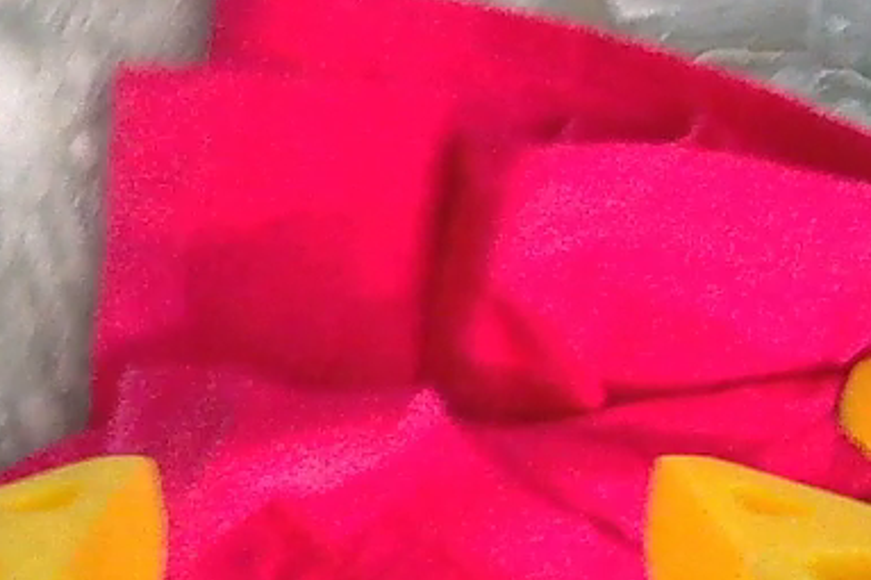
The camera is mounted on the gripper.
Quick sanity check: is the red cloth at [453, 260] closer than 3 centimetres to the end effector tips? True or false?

false

